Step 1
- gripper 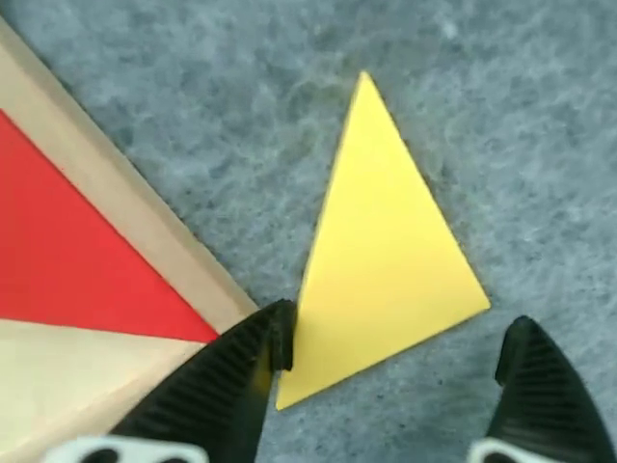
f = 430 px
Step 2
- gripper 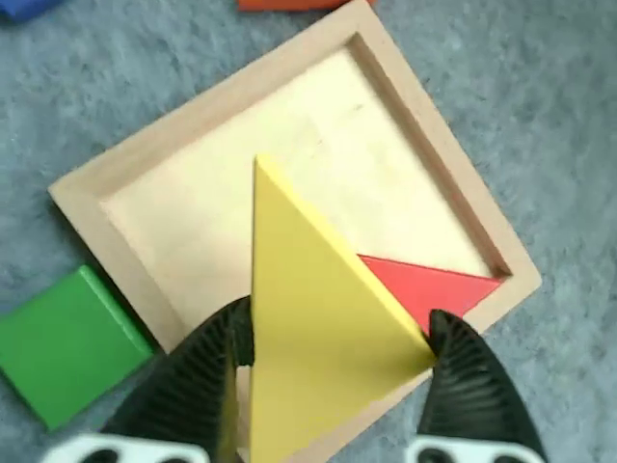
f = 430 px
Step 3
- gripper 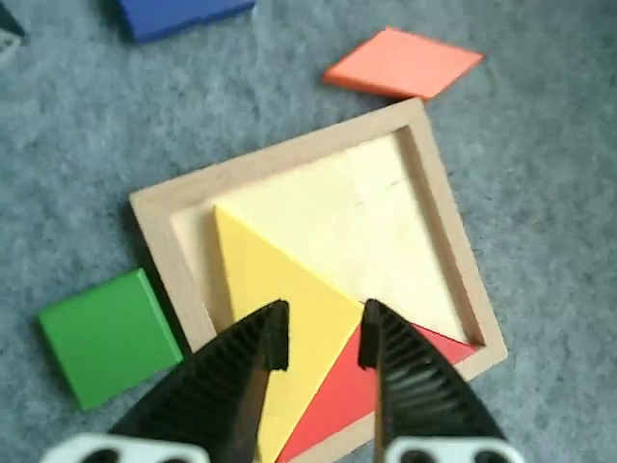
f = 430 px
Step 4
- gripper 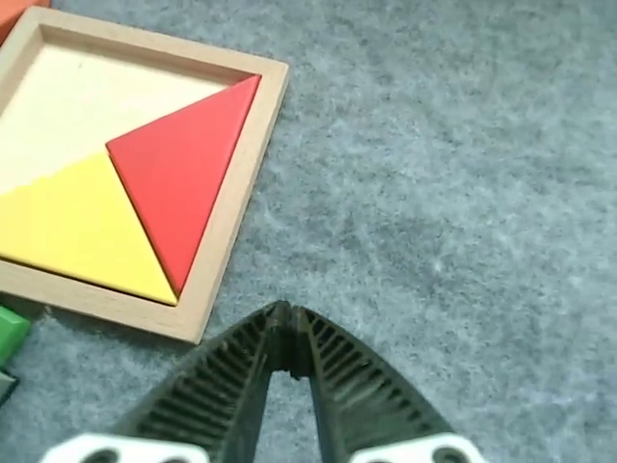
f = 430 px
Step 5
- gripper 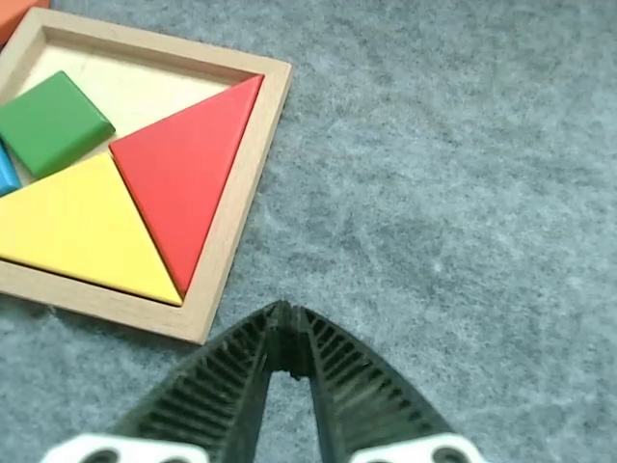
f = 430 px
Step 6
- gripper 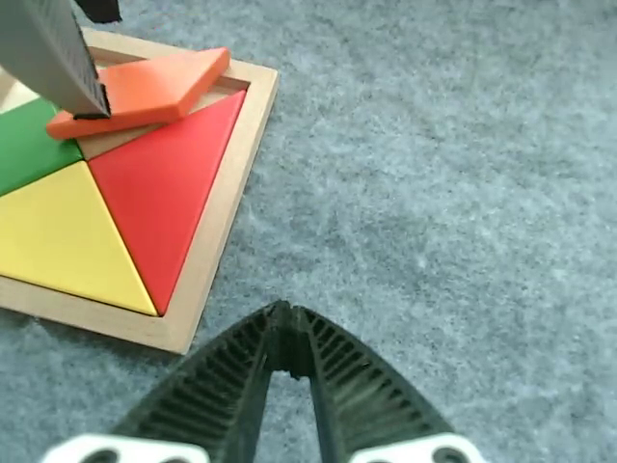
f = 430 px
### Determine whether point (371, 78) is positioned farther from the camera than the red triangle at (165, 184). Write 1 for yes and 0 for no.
1

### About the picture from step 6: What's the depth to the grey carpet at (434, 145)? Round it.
I'd estimate 18 cm.

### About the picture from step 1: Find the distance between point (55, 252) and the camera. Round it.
The camera is 10 cm from point (55, 252).

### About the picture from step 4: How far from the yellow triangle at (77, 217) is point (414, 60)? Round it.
Just about 16 cm.

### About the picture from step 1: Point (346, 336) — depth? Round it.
About 12 cm.

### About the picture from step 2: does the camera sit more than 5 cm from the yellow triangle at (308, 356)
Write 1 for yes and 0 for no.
1

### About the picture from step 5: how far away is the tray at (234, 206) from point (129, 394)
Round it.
Straight line: 7 cm.

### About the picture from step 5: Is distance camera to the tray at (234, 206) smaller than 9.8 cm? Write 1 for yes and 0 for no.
0

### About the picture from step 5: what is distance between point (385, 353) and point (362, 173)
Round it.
They're about 7 cm apart.

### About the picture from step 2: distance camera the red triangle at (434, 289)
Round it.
It's 15 cm away.

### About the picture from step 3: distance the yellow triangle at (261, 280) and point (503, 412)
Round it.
Around 13 cm.

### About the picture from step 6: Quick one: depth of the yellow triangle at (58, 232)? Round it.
Its depth is about 15 cm.

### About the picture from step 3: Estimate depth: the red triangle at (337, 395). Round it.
The depth is 17 cm.

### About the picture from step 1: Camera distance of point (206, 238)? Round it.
Estimated at 11 cm.

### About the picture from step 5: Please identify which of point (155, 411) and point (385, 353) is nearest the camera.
It looks like point (155, 411) is nearer.

